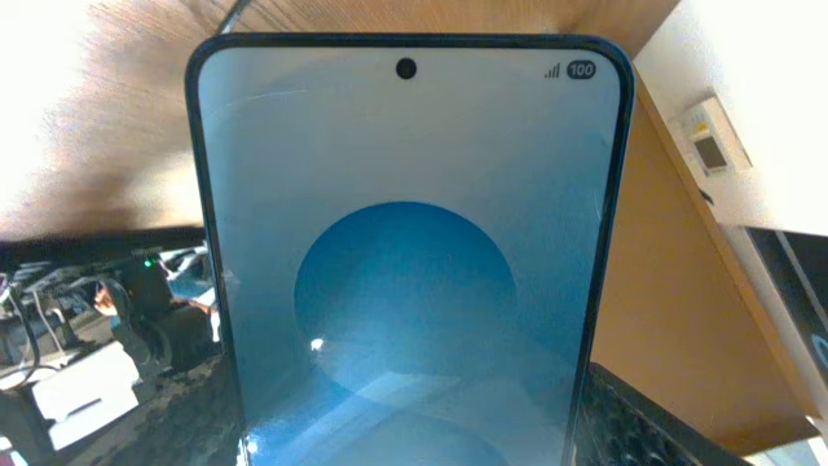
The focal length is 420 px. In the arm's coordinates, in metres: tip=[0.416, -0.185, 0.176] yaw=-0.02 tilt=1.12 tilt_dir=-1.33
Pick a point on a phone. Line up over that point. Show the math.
Phone: pixel (409, 155)
Spot straight below the gripper: (410, 382)
Gap right in the picture ≈ 0.022 m
Gap up in the picture ≈ 0.024 m
Picture right, in the arm's axes = (cos(yaw), sin(yaw)) = (cos(-0.02), sin(-0.02)) = (1.000, -0.020)
Picture up, in the arm's axes = (-sin(yaw), cos(yaw)) = (0.020, 1.000)
Move = gap right × picture right + gap up × picture up = 0.022 × (1.000, -0.020) + 0.024 × (0.020, 1.000) = (0.022, 0.024) m
New position = tip + move = (0.416, -0.185) + (0.022, 0.024) = (0.438, -0.161) m
Distance to move = √(0.022² + 0.024²) = 0.033 m
Lined up already (within 0.02 m)? 0.033 ≥ 0.02, so no
